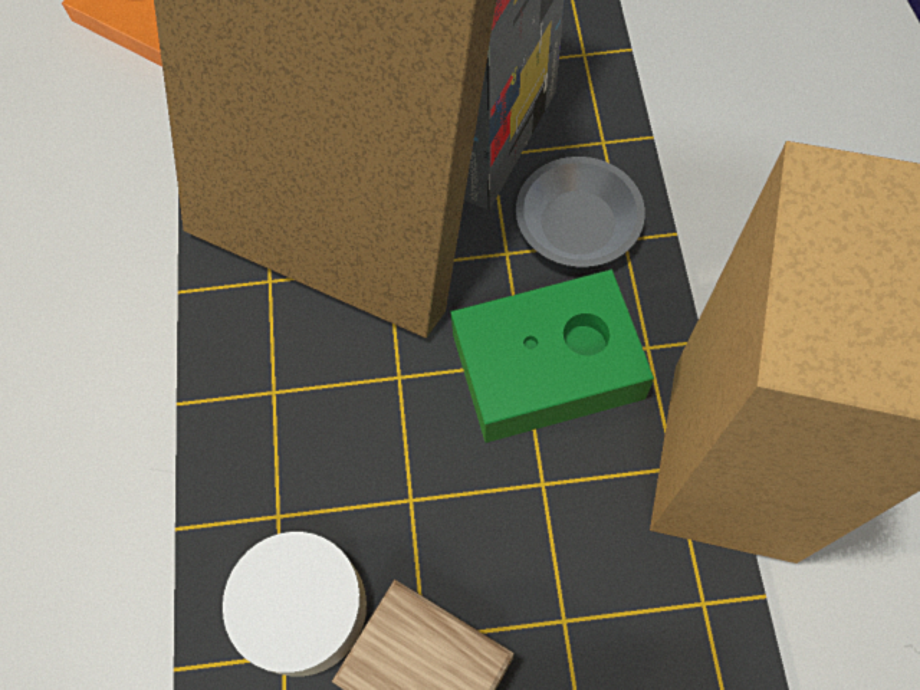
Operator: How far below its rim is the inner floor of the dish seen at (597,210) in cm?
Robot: 1.0
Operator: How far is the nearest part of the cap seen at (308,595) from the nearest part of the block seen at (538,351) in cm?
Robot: 6.9
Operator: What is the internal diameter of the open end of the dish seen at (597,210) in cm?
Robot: 4.8
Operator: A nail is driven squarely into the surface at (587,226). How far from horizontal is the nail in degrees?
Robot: 90
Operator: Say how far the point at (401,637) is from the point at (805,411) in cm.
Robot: 15.9
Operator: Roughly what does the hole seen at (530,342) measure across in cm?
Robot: 0.6
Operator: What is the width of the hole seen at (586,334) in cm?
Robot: 1.8
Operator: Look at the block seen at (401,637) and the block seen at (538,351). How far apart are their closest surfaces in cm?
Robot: 6.5
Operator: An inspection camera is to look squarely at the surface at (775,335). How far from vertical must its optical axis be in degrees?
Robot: 1
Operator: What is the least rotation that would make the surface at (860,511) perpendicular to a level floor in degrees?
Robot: 0
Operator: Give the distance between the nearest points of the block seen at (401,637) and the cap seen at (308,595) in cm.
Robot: 0.5
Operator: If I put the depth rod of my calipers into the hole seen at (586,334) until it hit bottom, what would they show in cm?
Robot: 1.2
